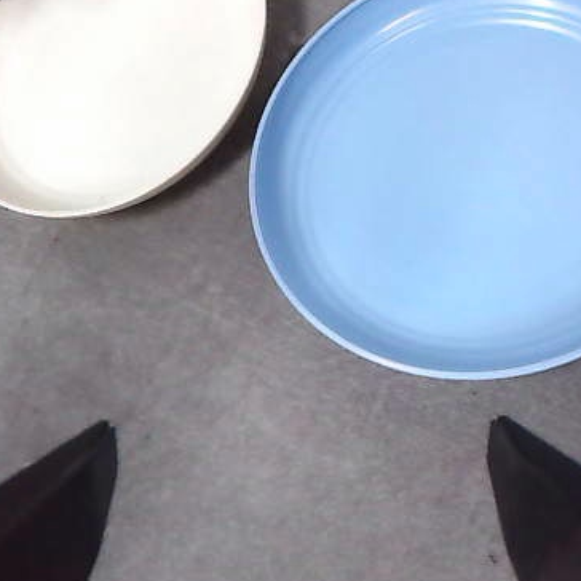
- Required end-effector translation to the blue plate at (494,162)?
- right 8.6cm, up 0.0cm, forward 21.7cm
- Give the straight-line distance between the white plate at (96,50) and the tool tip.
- 36.2cm
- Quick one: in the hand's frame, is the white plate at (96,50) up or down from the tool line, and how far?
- up 3.9cm
